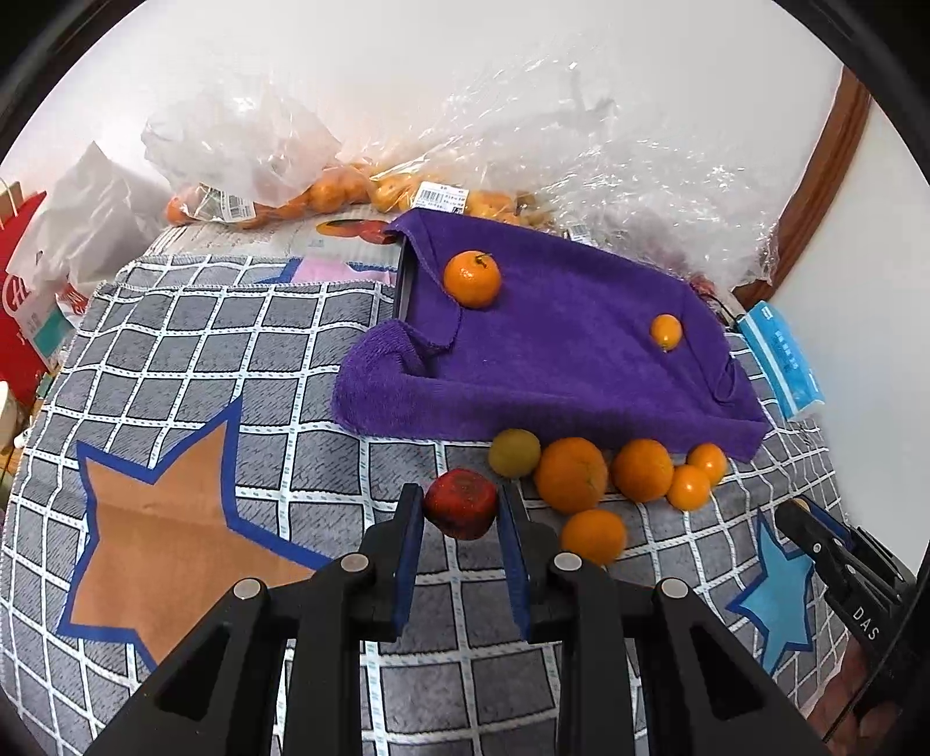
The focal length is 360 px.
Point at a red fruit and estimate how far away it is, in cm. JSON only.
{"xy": [460, 502], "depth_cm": 10.9}
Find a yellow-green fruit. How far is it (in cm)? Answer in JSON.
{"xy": [515, 452], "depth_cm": 18.1}
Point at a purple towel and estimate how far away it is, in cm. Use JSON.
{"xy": [563, 358], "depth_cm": 25.6}
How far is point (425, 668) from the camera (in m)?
0.12
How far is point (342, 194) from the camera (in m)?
0.32
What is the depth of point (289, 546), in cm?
14.2
